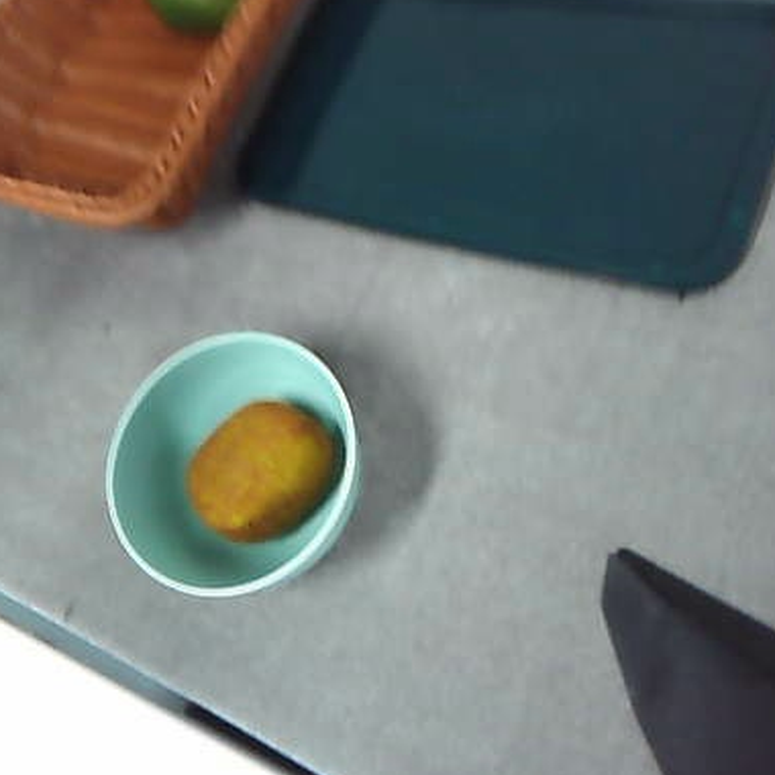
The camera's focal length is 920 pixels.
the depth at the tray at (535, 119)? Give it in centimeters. Approximately 46.8 centimeters
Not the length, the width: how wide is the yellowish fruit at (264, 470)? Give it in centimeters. Approximately 7.2 centimeters
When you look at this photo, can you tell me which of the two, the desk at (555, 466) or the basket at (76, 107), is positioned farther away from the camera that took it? The basket
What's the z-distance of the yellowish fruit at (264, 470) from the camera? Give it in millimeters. Approximately 412 millimeters
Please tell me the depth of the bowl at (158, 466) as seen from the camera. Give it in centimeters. Approximately 44.6 centimeters
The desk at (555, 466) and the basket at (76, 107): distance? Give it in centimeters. Approximately 37.6 centimeters
